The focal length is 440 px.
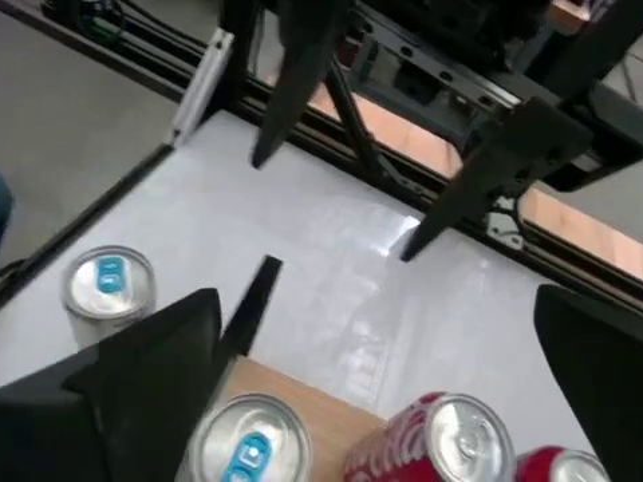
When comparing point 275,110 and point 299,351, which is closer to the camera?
point 275,110

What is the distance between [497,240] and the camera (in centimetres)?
57.3

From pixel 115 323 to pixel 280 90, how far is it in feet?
0.567

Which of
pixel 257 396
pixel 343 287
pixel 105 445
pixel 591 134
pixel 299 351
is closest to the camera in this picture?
pixel 105 445

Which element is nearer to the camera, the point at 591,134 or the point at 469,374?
the point at 591,134

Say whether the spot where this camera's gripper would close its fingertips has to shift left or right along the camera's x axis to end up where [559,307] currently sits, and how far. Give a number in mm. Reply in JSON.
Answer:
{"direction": "right", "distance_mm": 38}

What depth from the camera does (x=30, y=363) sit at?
344 mm

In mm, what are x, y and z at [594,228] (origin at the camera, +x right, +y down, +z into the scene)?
(443, -21, 685)

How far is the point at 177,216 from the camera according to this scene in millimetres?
469

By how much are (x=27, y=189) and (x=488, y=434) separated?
60.34 inches

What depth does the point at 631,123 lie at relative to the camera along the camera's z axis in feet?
0.515

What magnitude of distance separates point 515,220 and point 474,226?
60 mm

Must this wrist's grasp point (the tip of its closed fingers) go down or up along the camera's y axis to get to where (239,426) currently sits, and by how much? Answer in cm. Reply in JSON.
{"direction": "down", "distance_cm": 6.4}

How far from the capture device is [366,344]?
1.444ft

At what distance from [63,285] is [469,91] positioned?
24.3 centimetres

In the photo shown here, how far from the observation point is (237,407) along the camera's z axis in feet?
0.650

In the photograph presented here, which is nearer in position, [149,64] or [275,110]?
[275,110]

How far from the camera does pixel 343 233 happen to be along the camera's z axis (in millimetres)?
523

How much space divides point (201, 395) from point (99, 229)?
1.267 ft

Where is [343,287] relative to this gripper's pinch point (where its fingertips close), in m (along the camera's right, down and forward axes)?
(0.011, 0.032, 0.367)

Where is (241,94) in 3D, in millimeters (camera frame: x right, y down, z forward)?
(-106, -196, 582)

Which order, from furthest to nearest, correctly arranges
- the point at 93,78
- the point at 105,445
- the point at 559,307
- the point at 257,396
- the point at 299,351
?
the point at 93,78
the point at 299,351
the point at 257,396
the point at 559,307
the point at 105,445

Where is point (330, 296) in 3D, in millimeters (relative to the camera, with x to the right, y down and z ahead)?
(10, 59, 464)

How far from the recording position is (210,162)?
0.532 m

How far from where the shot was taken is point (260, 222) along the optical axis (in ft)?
1.627

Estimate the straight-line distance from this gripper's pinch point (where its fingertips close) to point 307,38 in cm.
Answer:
11.5

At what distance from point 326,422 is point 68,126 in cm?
163.4
